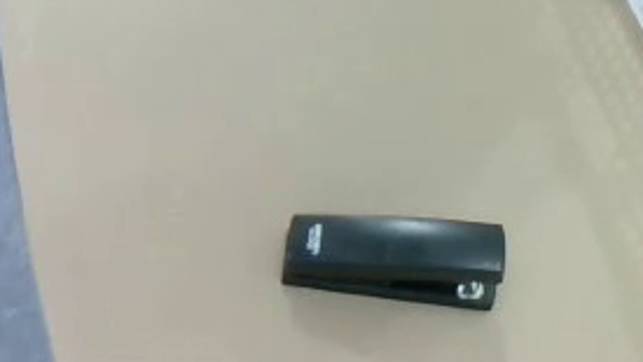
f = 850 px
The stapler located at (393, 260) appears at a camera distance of 42.7 centimetres.
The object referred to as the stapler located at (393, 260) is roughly 11.2 centimetres long.
